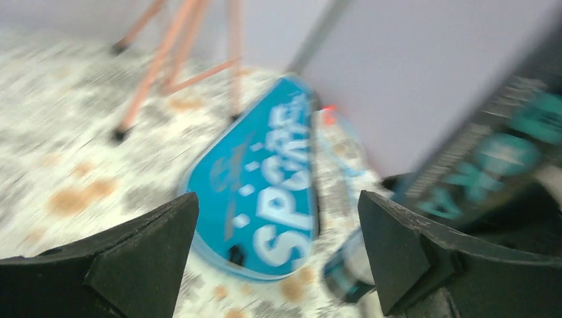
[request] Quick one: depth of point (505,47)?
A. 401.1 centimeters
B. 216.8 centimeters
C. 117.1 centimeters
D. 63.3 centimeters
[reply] D. 63.3 centimeters
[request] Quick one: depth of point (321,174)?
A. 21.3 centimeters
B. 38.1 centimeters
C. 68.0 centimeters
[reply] C. 68.0 centimeters
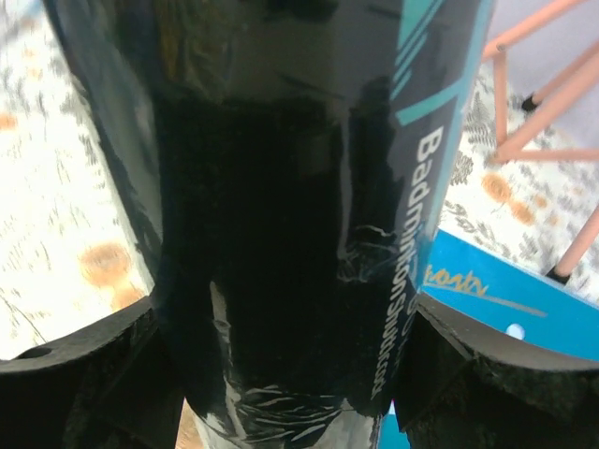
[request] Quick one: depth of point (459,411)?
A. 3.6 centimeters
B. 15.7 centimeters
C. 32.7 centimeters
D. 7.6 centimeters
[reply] D. 7.6 centimeters
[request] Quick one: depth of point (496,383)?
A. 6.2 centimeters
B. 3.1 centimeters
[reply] A. 6.2 centimeters
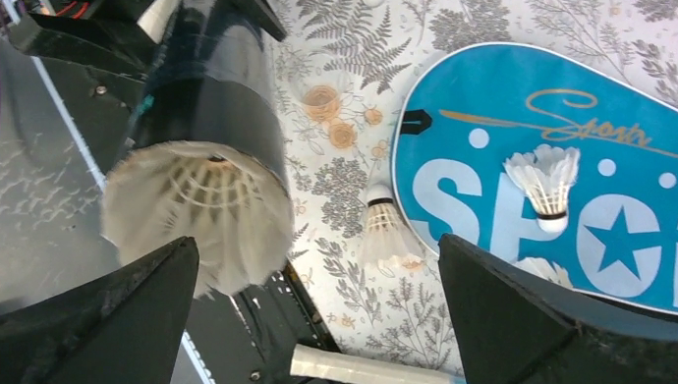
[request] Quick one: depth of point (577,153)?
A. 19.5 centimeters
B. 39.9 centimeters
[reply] B. 39.9 centimeters
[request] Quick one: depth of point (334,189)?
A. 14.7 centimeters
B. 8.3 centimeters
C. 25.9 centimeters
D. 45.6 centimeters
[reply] D. 45.6 centimeters
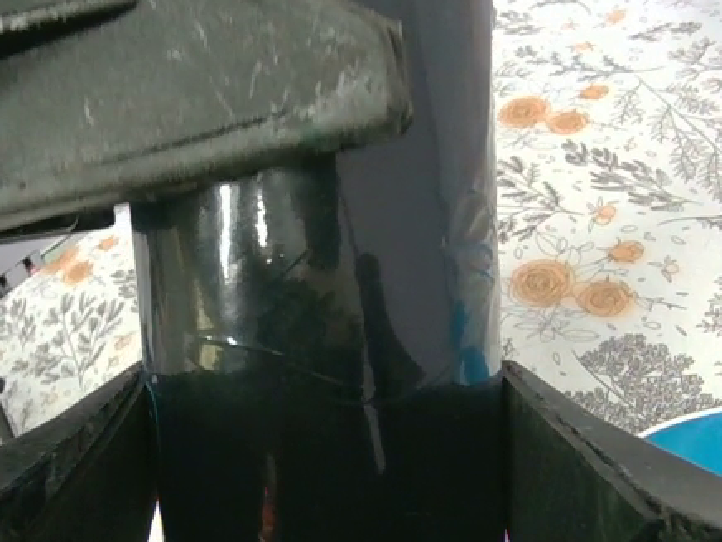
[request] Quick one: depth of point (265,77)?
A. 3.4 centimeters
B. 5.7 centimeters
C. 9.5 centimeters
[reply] C. 9.5 centimeters
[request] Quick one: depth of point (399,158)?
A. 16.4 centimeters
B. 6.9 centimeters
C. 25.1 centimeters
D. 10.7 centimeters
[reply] D. 10.7 centimeters
